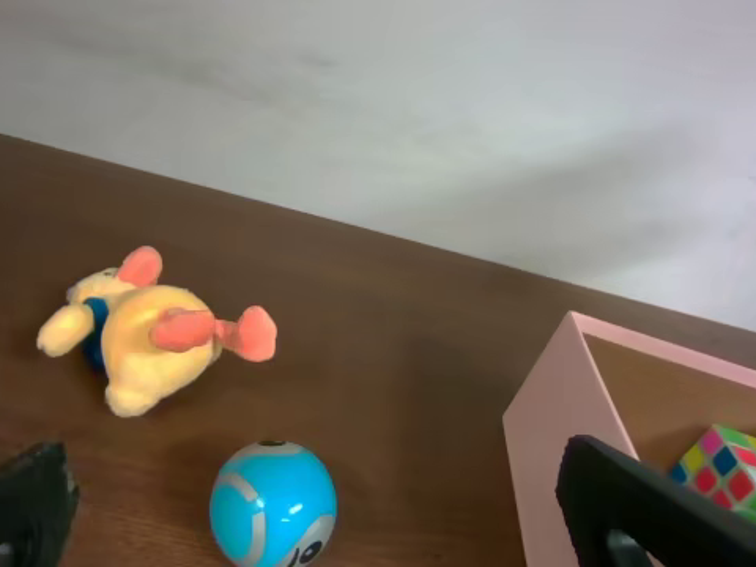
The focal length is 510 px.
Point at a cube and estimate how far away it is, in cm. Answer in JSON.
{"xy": [752, 474], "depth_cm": 30.8}
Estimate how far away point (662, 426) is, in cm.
36.1
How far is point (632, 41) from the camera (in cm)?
51.2
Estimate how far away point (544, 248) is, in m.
0.628
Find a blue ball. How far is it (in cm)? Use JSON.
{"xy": [273, 493], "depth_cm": 21.5}
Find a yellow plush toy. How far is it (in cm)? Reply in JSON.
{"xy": [147, 329], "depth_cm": 27.7}
